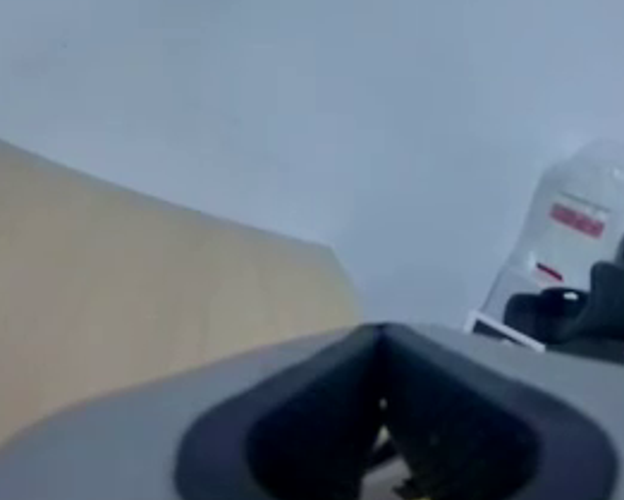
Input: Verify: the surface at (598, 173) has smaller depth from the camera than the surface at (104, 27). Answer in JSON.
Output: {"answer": false}
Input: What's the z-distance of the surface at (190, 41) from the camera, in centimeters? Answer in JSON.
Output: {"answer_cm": 71.4}
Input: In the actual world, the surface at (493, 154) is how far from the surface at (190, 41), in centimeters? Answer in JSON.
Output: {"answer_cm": 94.7}
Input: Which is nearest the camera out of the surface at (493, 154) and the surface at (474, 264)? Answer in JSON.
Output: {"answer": "surface at (493, 154)"}
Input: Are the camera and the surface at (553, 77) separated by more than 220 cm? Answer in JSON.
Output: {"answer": false}
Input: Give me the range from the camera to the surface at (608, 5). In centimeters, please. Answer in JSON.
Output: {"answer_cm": 90.2}
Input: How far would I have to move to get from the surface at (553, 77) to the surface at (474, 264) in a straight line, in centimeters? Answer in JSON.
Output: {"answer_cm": 72.7}
